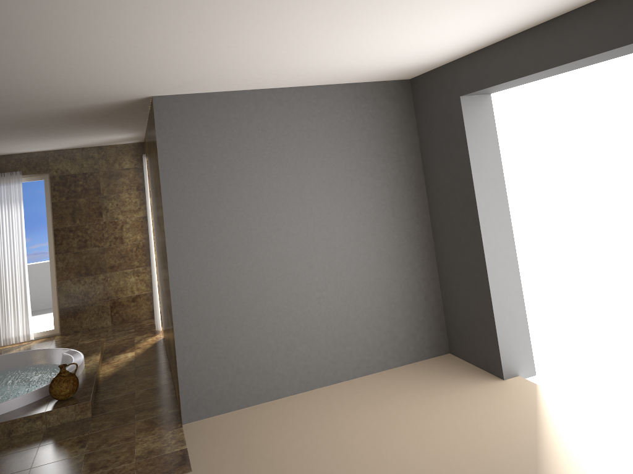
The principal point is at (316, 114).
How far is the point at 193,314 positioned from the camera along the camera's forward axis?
13.5 feet

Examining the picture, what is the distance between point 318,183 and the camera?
460cm

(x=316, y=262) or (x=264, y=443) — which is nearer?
(x=264, y=443)

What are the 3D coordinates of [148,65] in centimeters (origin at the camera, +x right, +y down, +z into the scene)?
(-102, -30, 322)

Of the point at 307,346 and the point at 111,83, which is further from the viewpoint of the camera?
the point at 307,346

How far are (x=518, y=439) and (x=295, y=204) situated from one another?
7.36 feet

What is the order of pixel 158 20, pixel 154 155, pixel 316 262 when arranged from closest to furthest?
pixel 158 20 < pixel 316 262 < pixel 154 155

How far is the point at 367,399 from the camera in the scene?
4.02m

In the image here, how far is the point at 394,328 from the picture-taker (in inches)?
182

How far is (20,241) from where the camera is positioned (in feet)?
23.4

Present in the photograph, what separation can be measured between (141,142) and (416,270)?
4723mm

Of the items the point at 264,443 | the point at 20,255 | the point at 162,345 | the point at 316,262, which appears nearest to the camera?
the point at 264,443

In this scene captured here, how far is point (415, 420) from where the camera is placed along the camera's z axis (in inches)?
142

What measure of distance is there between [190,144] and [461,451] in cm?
281

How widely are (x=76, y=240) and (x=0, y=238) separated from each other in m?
0.92

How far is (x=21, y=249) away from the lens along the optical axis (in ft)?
23.3

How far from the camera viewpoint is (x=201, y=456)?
11.4ft

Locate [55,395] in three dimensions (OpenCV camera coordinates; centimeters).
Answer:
(-214, 231, 438)

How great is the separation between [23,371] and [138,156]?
3089 millimetres

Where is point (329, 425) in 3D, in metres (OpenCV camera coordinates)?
(0.09, 2.15, 3.69)

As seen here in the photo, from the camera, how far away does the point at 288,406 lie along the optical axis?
4.08 meters

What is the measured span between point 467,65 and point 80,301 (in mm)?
6119

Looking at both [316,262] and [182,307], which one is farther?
[316,262]
